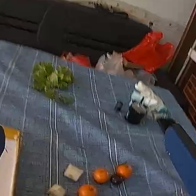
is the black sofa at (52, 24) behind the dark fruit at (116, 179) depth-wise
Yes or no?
yes
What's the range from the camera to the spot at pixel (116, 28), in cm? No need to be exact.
That's 165 cm.
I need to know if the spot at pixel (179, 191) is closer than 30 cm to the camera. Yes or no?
no
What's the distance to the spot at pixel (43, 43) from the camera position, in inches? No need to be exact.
The depth is 59 in.
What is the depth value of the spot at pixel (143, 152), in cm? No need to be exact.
It's about 56 cm away.
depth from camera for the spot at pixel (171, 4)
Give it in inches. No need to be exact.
About 70 in.
